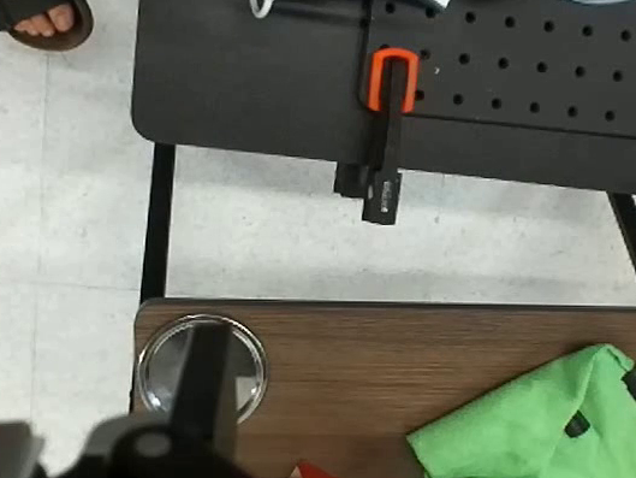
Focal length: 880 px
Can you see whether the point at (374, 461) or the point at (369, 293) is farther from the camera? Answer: The point at (369, 293).
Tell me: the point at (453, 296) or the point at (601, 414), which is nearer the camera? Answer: The point at (601, 414) is closest.
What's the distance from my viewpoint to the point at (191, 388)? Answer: About 13.0 centimetres.
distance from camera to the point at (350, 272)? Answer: Maybe 144.0 centimetres.
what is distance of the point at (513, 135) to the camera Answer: Somewhere near 59.2 centimetres.
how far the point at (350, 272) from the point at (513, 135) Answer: Approximately 86.1 centimetres.
